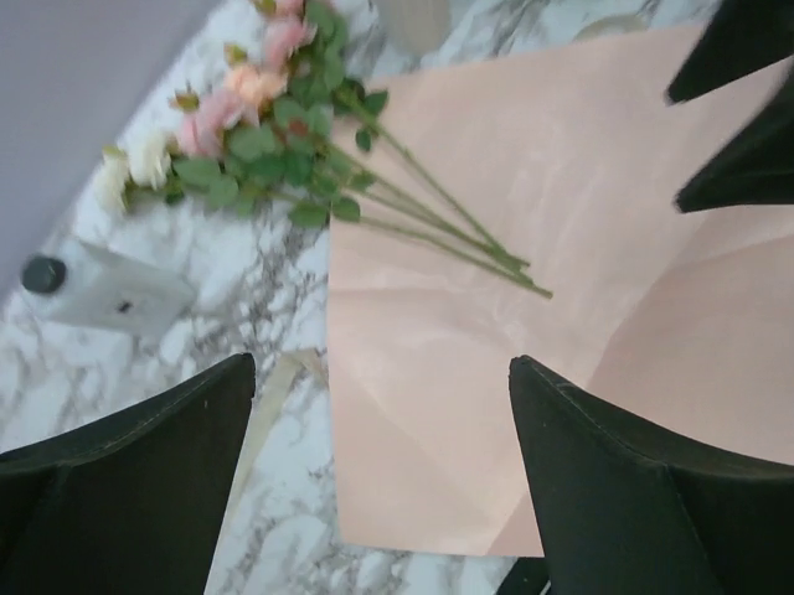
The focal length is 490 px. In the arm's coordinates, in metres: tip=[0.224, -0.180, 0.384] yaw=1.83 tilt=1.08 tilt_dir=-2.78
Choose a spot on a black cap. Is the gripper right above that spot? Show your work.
Black cap: pixel (44, 274)
Spot straight below the gripper: (460, 388)
Gap right in the image ≈ -0.351 m
Gap up in the image ≈ 0.095 m
Image right, in the arm's axes = (cos(yaw), sin(yaw)) = (cos(1.83), sin(1.83)) = (-0.256, 0.967)
Image up, in the arm's axes = (-sin(yaw), cos(yaw)) = (-0.967, -0.256)
Move = gap right · image right + gap up · image up = -0.351 · (-0.256, 0.967) + 0.095 · (-0.967, -0.256) = (-0.002, -0.364) m
Goal = tip + move = (0.224, -0.180) + (-0.002, -0.364) = (0.222, -0.544) m
Distance to move = √((-0.002)² + (-0.364)²) = 0.364 m
Lined up (within 0.02 m)? 0.364 ≥ 0.02, so no
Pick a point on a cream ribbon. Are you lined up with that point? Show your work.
Cream ribbon: pixel (267, 397)
Spot straight below the gripper: (460, 388)
Gap right in the image ≈ -0.218 m
Gap up in the image ≈ -0.010 m
Image right, in the arm's axes = (cos(yaw), sin(yaw)) = (cos(1.83), sin(1.83)) = (-0.256, 0.967)
Image up, in the arm's axes = (-sin(yaw), cos(yaw)) = (-0.967, -0.256)
Move = gap right · image right + gap up · image up = -0.218 · (-0.256, 0.967) + (-0.010) · (-0.967, -0.256) = (0.065, -0.208) m
Goal = tip + move = (0.224, -0.180) + (0.065, -0.208) = (0.289, -0.388) m
Distance to move = √(0.065² + (-0.208)²) = 0.218 m
Lined up (within 0.02 m)? 0.218 ≥ 0.02, so no
